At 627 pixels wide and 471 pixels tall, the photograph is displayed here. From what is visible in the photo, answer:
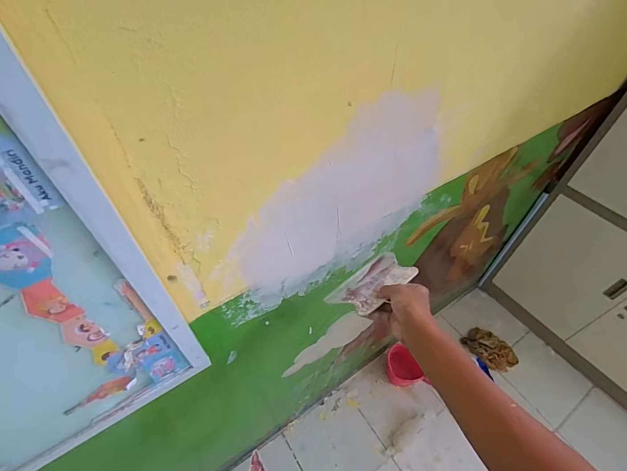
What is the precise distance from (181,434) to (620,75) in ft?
6.206

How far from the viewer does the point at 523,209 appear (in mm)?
1326

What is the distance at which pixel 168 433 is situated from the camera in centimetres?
133.8

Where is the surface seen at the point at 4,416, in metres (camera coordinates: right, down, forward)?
(-0.621, 0.364, 0.663)

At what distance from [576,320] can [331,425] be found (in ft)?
3.714

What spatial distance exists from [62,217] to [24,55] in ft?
0.393

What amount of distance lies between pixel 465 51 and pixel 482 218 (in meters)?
0.672

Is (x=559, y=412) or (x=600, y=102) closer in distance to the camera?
(x=600, y=102)

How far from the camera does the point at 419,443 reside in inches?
49.66

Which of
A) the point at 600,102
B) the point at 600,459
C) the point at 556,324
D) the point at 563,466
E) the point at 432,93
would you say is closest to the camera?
the point at 563,466

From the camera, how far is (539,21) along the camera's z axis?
0.506 m

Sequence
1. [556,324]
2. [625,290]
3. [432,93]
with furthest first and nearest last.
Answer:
[556,324] → [625,290] → [432,93]

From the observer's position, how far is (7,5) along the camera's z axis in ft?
0.624

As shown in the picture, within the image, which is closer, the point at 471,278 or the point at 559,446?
the point at 559,446

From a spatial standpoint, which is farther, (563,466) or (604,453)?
(604,453)

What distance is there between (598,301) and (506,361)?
440 mm

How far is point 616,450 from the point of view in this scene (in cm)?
133.3

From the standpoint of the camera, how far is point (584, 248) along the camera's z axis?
1.350 metres

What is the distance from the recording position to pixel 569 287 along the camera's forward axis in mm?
1427

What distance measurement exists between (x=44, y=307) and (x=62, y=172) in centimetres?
15.3

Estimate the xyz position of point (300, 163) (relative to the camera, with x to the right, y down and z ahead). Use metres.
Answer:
(-0.016, -0.090, 0.412)

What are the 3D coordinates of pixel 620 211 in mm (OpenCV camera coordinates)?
(1044, -82, 1121)

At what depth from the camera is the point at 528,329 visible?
1577mm
